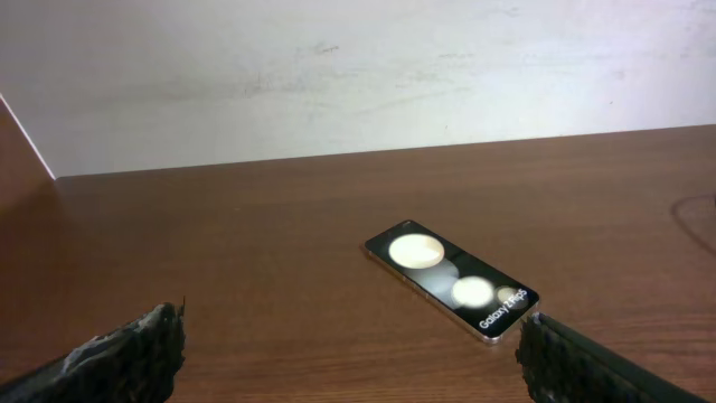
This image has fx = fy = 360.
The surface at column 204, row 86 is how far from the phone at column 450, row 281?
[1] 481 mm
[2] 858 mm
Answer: 1
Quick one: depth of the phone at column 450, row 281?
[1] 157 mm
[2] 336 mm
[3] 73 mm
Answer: 2
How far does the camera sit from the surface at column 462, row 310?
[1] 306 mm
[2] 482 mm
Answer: 1
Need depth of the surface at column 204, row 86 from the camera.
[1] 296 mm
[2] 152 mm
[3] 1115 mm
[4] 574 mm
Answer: 4
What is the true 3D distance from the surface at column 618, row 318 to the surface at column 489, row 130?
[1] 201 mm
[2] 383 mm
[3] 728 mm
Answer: 2
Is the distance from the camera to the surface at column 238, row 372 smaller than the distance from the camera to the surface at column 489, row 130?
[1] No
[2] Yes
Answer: 2
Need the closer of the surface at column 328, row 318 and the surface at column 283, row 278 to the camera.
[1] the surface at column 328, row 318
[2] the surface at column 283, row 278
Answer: 1
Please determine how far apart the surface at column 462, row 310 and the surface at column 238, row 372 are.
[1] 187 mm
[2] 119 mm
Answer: 1
